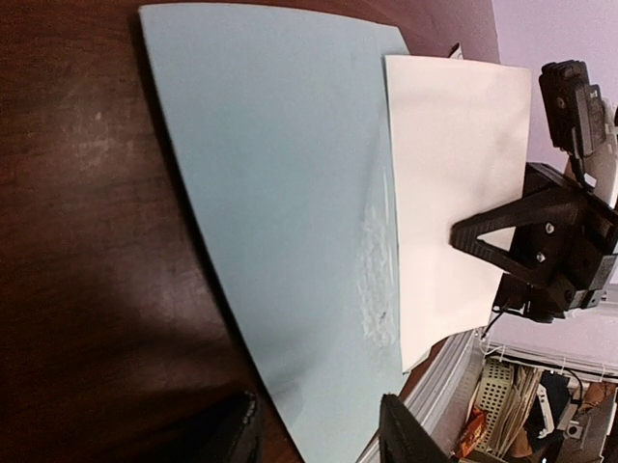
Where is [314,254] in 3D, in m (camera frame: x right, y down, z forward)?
(-0.001, 0.004, 0.108)

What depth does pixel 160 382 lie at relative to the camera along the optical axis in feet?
0.223

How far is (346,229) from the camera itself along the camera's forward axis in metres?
0.122

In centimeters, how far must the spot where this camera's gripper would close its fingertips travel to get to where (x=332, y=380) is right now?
3.6

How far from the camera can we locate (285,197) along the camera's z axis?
94 mm

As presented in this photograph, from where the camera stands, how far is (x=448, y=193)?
169mm

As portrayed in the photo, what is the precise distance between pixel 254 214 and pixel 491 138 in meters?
0.141

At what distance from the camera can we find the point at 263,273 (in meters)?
0.091

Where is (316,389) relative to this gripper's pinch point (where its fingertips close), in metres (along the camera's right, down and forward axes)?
(-0.002, 0.005, 0.026)

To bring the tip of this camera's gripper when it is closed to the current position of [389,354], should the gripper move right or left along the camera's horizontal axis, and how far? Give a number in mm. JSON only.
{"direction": "right", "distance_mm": 40}

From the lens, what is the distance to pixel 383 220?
0.147m

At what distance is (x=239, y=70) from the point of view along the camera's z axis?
0.243 feet

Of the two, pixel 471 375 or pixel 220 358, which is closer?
pixel 220 358

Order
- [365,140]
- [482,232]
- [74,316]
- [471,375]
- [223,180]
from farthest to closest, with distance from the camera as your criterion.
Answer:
1. [471,375]
2. [482,232]
3. [365,140]
4. [223,180]
5. [74,316]

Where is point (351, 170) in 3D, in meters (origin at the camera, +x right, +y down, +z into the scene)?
(0.013, -0.027, 0.120)

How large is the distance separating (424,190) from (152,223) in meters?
0.137

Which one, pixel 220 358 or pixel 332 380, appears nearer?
pixel 220 358

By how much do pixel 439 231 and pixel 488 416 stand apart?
78.3 centimetres

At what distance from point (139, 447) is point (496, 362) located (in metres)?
0.892

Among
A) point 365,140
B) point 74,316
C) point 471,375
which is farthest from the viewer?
point 471,375

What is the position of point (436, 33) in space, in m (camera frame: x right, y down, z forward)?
(0.089, -0.154, 0.197)

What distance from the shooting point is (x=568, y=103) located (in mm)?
132

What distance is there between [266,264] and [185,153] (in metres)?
0.039

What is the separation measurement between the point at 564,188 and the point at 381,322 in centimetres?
14.0

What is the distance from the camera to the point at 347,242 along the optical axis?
0.407 ft

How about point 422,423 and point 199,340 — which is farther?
point 422,423

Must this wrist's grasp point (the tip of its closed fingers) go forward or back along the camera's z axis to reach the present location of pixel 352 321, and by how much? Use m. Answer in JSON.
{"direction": "forward", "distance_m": 0.042}
